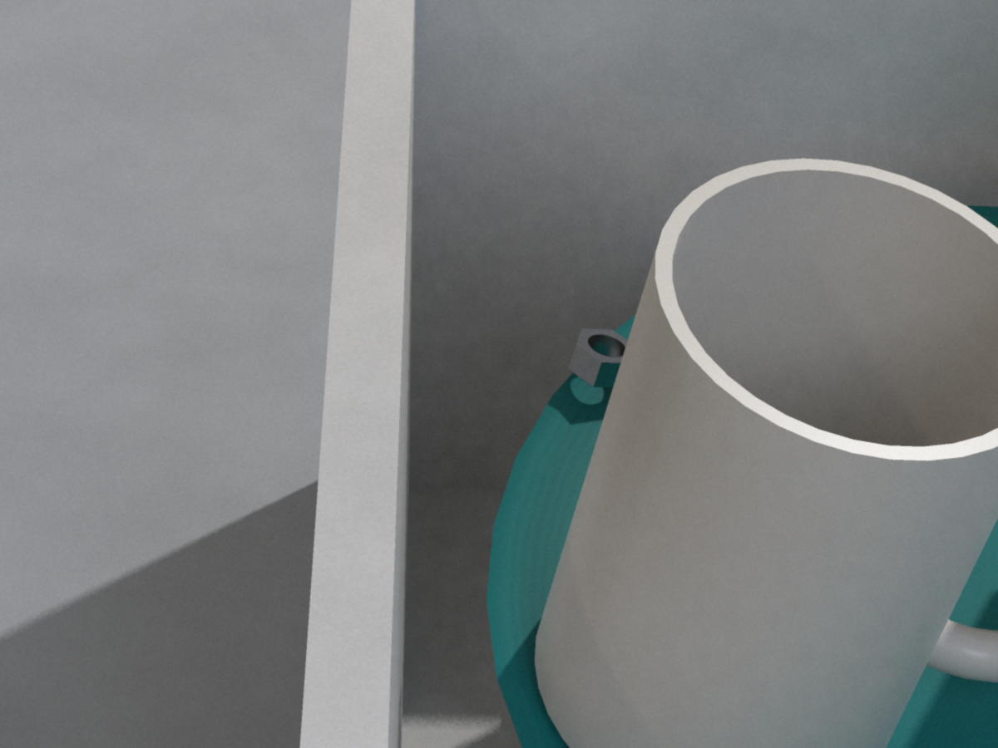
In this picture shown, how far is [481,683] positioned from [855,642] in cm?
19.3

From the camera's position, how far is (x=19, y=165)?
802 millimetres

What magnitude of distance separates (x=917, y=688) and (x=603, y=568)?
90mm

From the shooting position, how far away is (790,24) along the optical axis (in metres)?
0.602

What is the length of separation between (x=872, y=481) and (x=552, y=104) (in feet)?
0.679

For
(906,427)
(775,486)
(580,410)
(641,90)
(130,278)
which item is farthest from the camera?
(130,278)

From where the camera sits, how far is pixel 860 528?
44.0 cm

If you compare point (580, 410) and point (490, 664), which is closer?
point (580, 410)

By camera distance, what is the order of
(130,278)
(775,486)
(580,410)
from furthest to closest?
1. (130,278)
2. (580,410)
3. (775,486)

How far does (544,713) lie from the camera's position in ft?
1.696

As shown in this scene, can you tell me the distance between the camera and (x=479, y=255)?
0.645 meters

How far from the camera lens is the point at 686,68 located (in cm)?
60.9

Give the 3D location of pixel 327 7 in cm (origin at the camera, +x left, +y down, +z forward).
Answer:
(5.7, -12.2, 87.5)

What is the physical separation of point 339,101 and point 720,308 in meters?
0.358

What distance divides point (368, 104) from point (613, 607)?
12.2 cm

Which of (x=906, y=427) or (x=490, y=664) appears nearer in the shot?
(x=906, y=427)

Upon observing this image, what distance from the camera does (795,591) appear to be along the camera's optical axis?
1.483 feet

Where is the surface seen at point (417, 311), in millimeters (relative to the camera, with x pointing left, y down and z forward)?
(20, -16, 656)

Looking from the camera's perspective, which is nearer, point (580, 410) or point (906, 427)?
point (906, 427)

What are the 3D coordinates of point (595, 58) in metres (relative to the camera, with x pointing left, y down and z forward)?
(-0.022, -0.073, 0.608)

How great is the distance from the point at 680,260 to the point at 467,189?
0.168m

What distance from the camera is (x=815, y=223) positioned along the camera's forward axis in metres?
0.485

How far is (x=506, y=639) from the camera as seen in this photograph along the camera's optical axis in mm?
529
